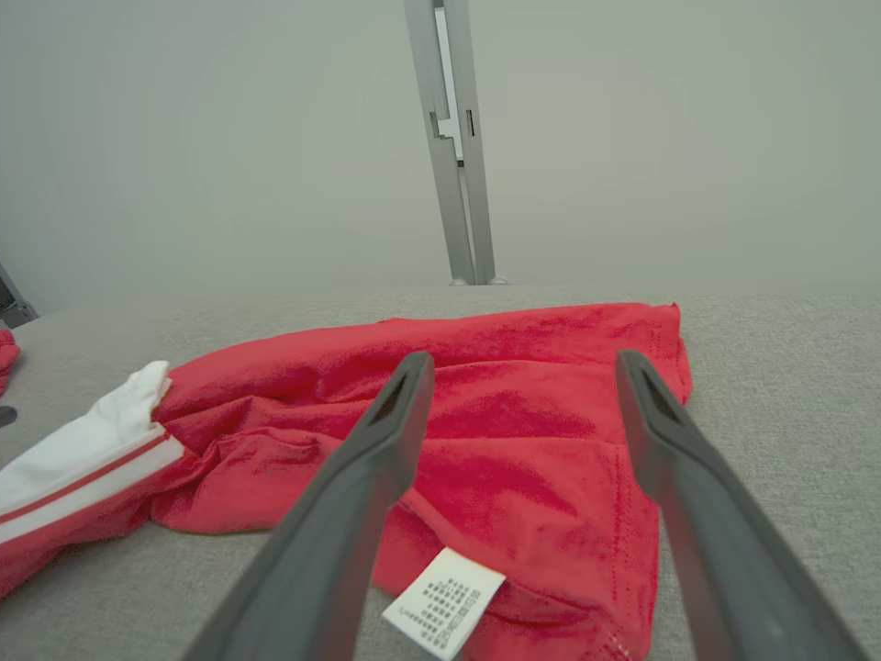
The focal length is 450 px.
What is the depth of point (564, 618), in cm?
15.2
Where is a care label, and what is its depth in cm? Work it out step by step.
Position in the image: (444, 600)
Edges: (416, 578), (478, 623)
Span in the image = √((478 - 416)² + (623 - 578)²) = 77 px
Actual span ≈ 2.6 cm
Distance = focal length · actual span / span in the image = 450 · 2.6 / 77 = 15.2 cm
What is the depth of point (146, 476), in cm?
21.2
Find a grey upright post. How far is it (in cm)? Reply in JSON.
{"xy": [442, 144], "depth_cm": 68.0}
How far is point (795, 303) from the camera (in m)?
0.372
